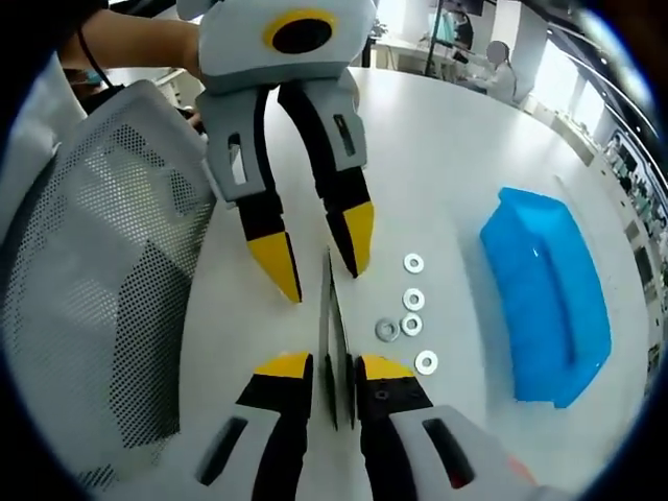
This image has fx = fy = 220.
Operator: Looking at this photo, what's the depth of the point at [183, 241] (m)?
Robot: It's roughly 0.167 meters from the lens.
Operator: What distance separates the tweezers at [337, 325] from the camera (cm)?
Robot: I'd say 13.2 centimeters.
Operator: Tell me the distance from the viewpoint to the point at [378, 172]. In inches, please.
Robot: The camera is 8.0 inches from the point at [378, 172].
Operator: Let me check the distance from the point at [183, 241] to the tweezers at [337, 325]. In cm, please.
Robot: They're about 15.5 centimeters apart.
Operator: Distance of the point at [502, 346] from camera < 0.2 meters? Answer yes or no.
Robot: yes
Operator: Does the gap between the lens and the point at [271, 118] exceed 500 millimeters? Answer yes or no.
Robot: no
